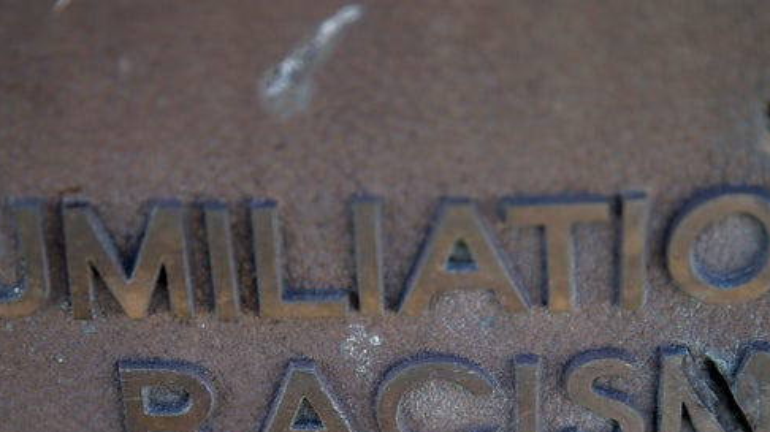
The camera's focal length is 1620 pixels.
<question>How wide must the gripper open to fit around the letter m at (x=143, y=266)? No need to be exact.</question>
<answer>0.02 meters</answer>
